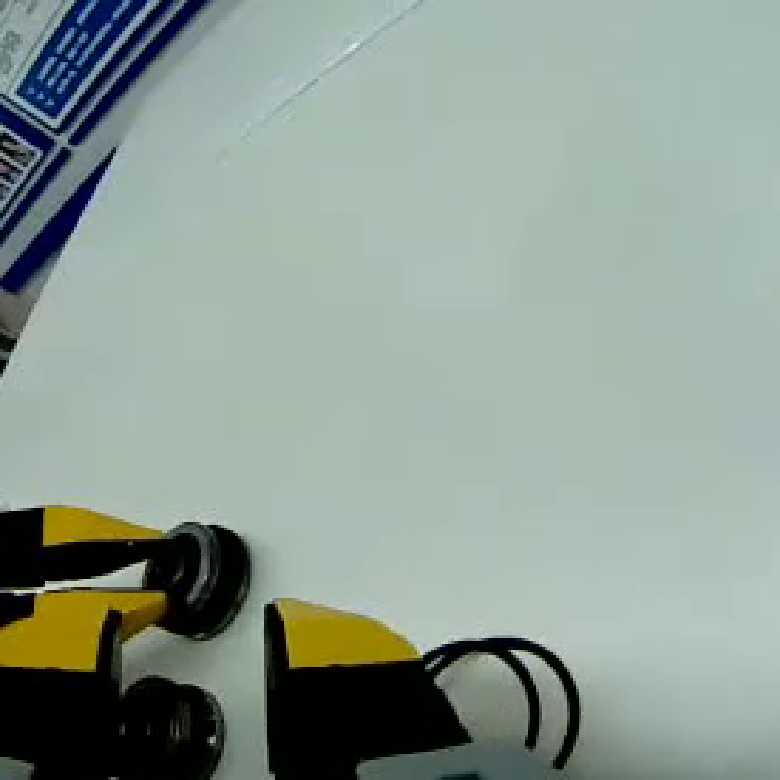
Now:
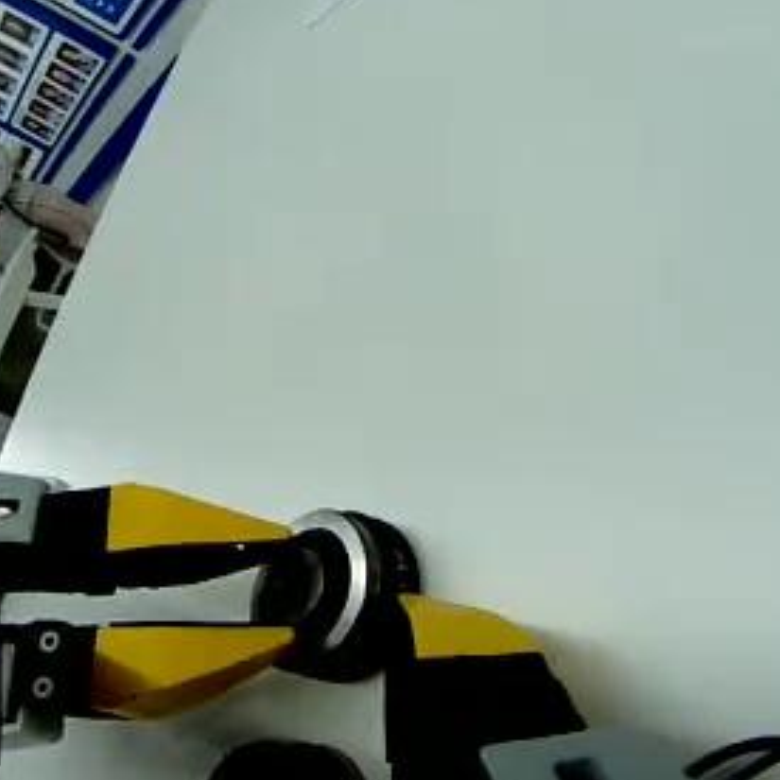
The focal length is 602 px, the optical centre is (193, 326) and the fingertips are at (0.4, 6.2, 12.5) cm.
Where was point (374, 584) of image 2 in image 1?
[216, 566]
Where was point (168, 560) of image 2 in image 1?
[83, 556]
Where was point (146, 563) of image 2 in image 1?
[67, 557]
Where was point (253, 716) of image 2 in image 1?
[139, 662]
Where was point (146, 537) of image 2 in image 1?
[68, 537]
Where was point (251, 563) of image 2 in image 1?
[138, 558]
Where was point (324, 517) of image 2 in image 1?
[189, 527]
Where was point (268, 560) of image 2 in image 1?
[149, 556]
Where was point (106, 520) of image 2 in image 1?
[41, 528]
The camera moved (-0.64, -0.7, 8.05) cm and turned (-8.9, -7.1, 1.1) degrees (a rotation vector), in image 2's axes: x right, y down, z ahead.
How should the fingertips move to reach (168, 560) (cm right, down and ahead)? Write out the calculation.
In image 1: (83, 556)
Lens distortion: too large to triangulate
Depth by eye ≈ 14.4 cm
Right of the camera ≈ -0.6 cm
Down from the camera ≈ 5.9 cm
From the fingertips = (right, down, depth) - fingertips = (-0.6, 5.9, 14.4) - (0.4, 6.2, 12.5) = (-1.0, -0.3, 1.9) cm
Is that point where the fingertips would close? no
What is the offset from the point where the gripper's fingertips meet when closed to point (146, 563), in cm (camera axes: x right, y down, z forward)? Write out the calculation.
In image 1: (67, 557)
Lens distortion: too large to triangulate
Depth by eye ≈ 14.4 cm
Right of the camera ≈ -1.2 cm
Down from the camera ≈ 6.0 cm
From the fingertips = (right, down, depth) - fingertips = (-1.2, 6.0, 14.4) - (0.4, 6.2, 12.5) = (-1.6, -0.2, 1.9) cm
Is that point where the fingertips would close? no
